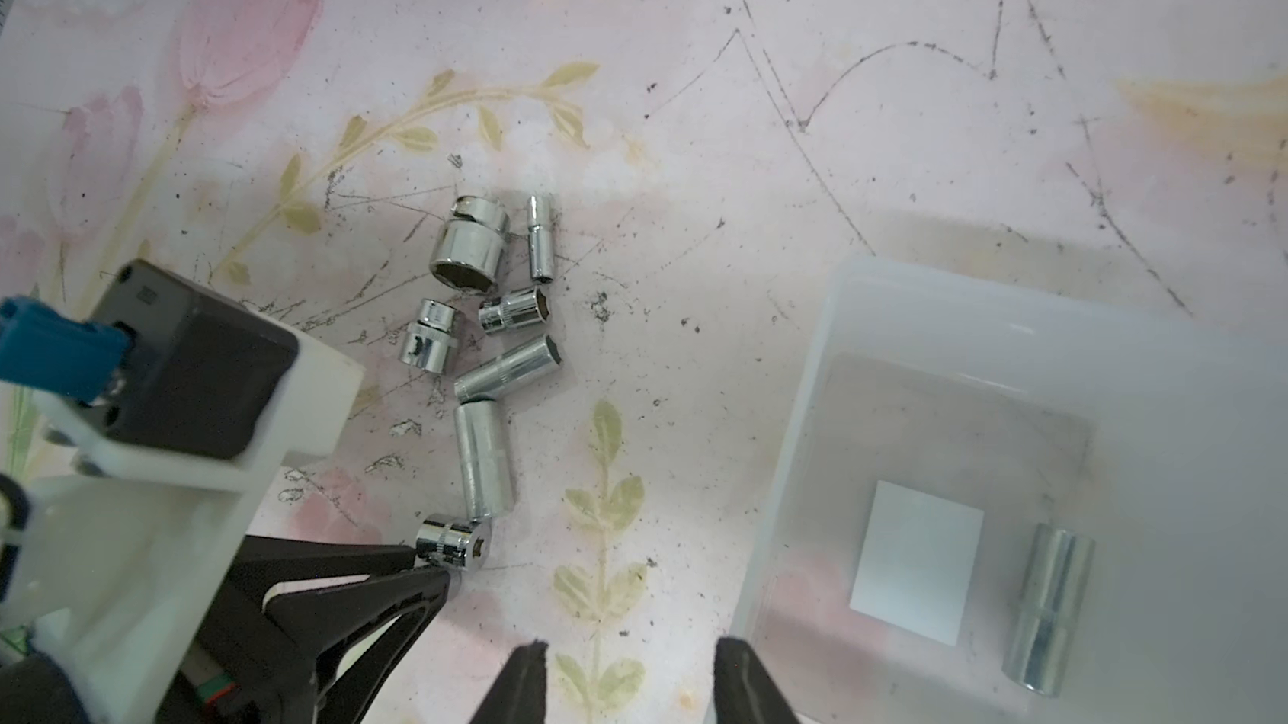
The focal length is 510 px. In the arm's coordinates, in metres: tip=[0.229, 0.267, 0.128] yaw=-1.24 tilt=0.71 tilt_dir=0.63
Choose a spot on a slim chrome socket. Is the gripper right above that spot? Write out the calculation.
Slim chrome socket: at (527, 361)
Spot straight below the gripper: (699, 576)
Error right in the image ≈ -0.070 m
Error up in the image ≈ 0.082 m
Image right, in the arm's axes = (cos(yaw), sin(yaw)) = (cos(-1.24), sin(-1.24)) = (0.325, -0.946)
Image up, in the arm's axes = (-sin(yaw), cos(yaw)) = (0.946, 0.325)
Move = error right × image right + error up × image up = -0.070 × (0.325, -0.946) + 0.082 × (0.946, 0.325) = (0.055, 0.093) m
Target = tip + move = (0.229, 0.267) + (0.055, 0.093) = (0.284, 0.360) m
Distance to move = √(0.055² + 0.093²) = 0.108 m
Lined up (within 0.02 m)? 0.108 ≥ 0.02, so no
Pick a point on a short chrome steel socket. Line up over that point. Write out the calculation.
Short chrome steel socket: at (517, 310)
Spot straight below the gripper: (699, 576)
Error right in the image ≈ -0.074 m
Error up in the image ≈ 0.104 m
Image right, in the arm's axes = (cos(yaw), sin(yaw)) = (cos(-1.24), sin(-1.24)) = (0.325, -0.946)
Image up, in the arm's axes = (-sin(yaw), cos(yaw)) = (0.946, 0.325)
Move = error right × image right + error up × image up = -0.074 × (0.325, -0.946) + 0.104 × (0.946, 0.325) = (0.074, 0.104) m
Target = tip + move = (0.229, 0.267) + (0.074, 0.104) = (0.303, 0.371) m
Distance to move = √(0.074² + 0.104²) = 0.128 m
Lined up to begin with (within 0.02 m)? 0.128 ≥ 0.02, so no
